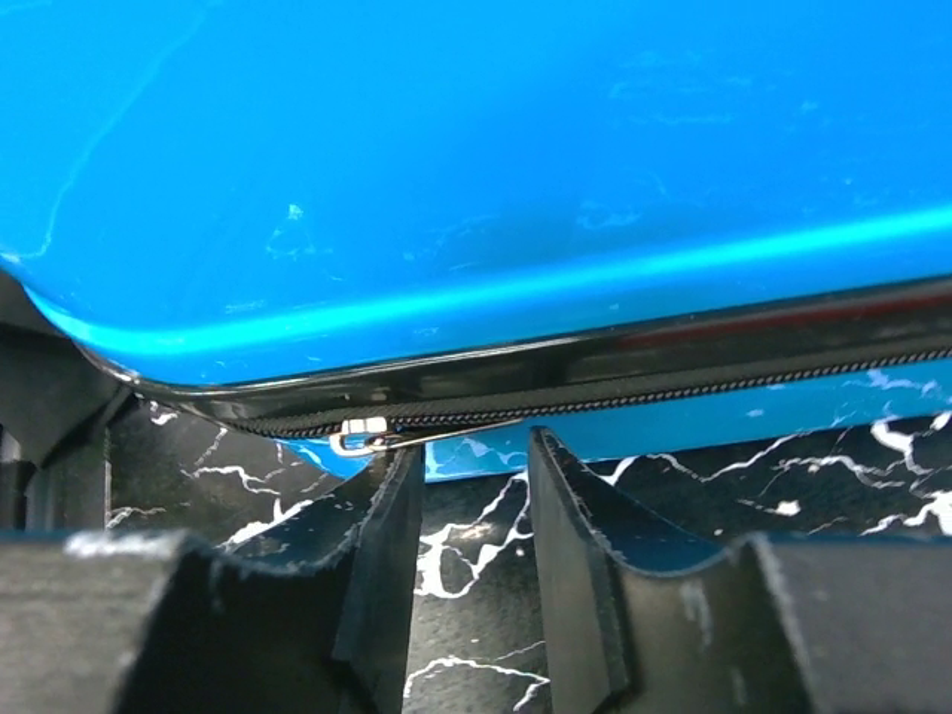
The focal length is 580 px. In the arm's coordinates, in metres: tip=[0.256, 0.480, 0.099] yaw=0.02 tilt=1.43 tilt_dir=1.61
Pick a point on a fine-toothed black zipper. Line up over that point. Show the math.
Fine-toothed black zipper: at (668, 391)
Going straight down, the gripper lands at: (474, 439)
Error right in the image: about 0.045 m
Error up in the image: about -0.004 m
Image right, in the arm's axes = (cos(yaw), sin(yaw)) = (cos(0.02), sin(0.02)) = (1.000, 0.020)
Image up, in the arm's axes = (-sin(yaw), cos(yaw)) = (-0.020, 1.000)
Move = error right * image right + error up * image up = 0.045 * (1.000, 0.020) + (-0.004) * (-0.020, 1.000) = (0.045, -0.003) m
New position = tip + move = (0.256, 0.480) + (0.045, -0.003) = (0.301, 0.477) m
Distance to move = sqrt(0.045^2 + (-0.003)^2) = 0.045 m
Lined up to begin with (within 0.02 m)? 0.045 >= 0.02, so no
